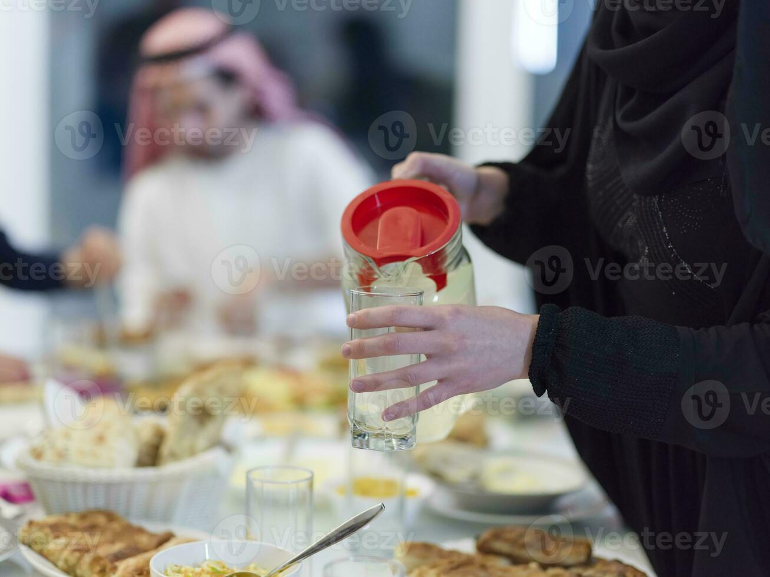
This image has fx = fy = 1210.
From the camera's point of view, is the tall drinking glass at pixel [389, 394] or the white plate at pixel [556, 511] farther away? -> the white plate
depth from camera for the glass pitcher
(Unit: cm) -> 100.0 centimeters
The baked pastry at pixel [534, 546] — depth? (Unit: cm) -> 112.0 centimeters
